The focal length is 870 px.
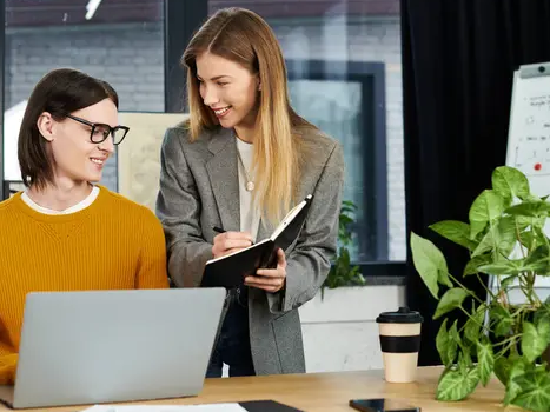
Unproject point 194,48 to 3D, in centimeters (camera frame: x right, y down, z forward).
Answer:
(-20, -39, 213)

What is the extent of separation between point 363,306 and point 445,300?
2.41 meters

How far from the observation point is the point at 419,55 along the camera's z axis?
388 centimetres

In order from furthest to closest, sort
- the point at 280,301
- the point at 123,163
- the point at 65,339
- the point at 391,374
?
the point at 123,163 → the point at 280,301 → the point at 391,374 → the point at 65,339

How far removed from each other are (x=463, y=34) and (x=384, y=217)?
0.91 meters

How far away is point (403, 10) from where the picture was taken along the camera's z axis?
13.1 feet

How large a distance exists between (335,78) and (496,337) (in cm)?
271

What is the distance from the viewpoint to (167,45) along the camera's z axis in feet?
12.3

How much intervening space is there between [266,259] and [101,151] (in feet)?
1.65

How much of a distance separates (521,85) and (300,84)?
977mm

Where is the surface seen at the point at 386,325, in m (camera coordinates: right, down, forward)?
(0.20, 0.22, 1.60)

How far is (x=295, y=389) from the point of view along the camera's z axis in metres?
1.52

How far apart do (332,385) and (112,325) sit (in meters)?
0.49

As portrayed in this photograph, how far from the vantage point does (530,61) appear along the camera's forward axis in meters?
3.97

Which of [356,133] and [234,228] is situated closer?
[234,228]

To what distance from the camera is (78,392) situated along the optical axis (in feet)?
4.24

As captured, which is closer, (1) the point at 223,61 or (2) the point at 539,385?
(2) the point at 539,385

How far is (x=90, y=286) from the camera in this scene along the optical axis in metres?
1.96

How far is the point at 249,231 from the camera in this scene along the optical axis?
7.00 ft

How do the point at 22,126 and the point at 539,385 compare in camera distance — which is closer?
the point at 539,385

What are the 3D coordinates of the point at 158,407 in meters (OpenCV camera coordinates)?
(-0.17, 0.30, 1.27)

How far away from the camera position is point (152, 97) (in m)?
3.76

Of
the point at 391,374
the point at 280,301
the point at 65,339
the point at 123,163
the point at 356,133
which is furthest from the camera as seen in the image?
the point at 356,133
